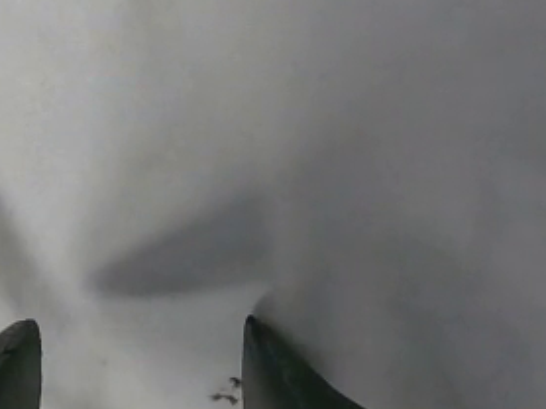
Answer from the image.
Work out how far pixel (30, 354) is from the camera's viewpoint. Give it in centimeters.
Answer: Approximately 13.5 centimeters.
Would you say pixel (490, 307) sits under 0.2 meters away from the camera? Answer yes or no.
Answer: Yes.
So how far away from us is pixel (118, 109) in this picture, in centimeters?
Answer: Approximately 13.6 centimeters.
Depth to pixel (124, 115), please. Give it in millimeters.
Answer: Approximately 136 millimeters.
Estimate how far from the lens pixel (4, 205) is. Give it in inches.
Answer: Approximately 6.0 inches.
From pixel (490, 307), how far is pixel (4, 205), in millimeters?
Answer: Approximately 94 millimeters.
